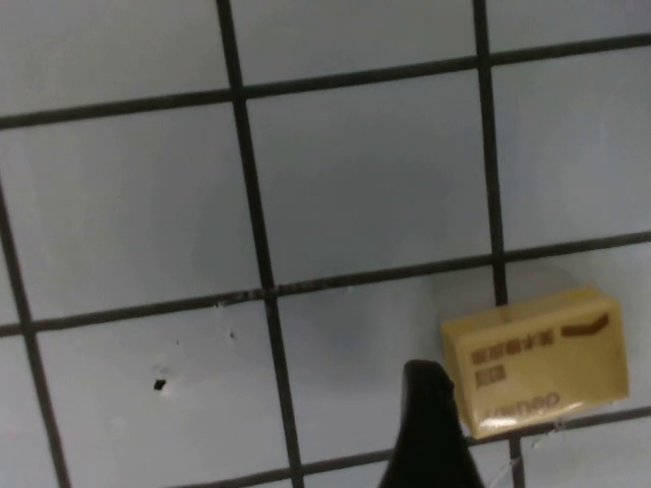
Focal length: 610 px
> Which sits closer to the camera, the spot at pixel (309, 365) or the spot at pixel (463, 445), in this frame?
The spot at pixel (463, 445).
